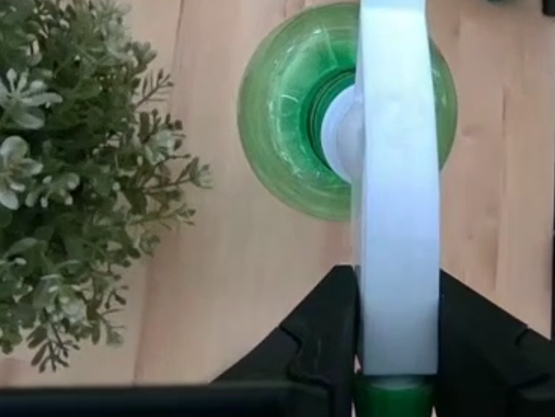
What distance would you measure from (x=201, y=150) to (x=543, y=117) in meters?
0.304

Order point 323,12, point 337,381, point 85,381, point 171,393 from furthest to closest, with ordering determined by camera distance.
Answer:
point 85,381 > point 323,12 > point 337,381 > point 171,393

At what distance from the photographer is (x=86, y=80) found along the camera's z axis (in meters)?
0.200

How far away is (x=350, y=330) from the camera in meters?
0.081

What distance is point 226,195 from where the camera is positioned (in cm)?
36.6

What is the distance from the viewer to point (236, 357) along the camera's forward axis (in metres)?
0.356

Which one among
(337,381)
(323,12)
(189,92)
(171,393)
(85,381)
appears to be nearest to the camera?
(171,393)

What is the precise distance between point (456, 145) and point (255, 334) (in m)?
0.225

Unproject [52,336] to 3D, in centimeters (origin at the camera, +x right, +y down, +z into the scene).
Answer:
(-9.6, 5.5, 22.3)

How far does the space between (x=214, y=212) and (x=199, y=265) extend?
3.9cm

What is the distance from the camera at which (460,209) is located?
39.5 centimetres

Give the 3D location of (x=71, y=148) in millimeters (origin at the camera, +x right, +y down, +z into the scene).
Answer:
(-75, -22, 193)

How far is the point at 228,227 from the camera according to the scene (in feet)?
1.195

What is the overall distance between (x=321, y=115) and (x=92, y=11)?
0.123 meters

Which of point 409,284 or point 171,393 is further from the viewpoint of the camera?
point 409,284

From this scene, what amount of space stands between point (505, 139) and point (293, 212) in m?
0.203

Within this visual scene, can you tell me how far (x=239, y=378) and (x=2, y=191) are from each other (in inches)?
4.47

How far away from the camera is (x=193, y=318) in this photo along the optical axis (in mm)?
355

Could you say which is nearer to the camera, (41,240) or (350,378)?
(350,378)

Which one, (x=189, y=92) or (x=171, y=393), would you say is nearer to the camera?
(x=171, y=393)

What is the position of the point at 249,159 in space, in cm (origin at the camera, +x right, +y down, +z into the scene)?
(-1.0, -1.9, 19.1)

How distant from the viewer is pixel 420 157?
0.088m

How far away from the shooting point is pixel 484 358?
0.205 ft
